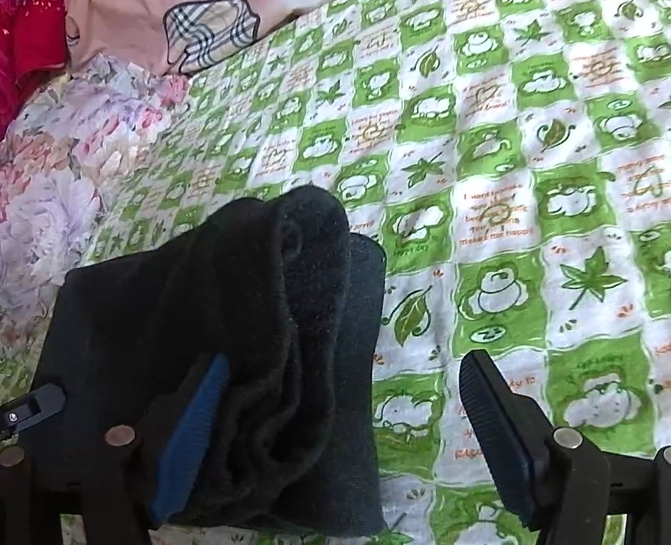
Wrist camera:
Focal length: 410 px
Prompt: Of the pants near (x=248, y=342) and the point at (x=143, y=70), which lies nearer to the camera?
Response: The pants near (x=248, y=342).

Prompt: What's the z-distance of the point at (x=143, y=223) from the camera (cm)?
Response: 37.3 centimetres.

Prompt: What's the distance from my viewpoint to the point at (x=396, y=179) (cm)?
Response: 23.2 centimetres.

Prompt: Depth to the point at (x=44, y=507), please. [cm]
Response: 5.7 centimetres.

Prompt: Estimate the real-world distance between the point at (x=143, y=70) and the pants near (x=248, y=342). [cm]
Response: 58.6 centimetres.

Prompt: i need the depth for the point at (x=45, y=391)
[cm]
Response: 19.3 centimetres.

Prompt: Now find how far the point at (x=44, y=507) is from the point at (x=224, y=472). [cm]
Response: 5.2 centimetres.

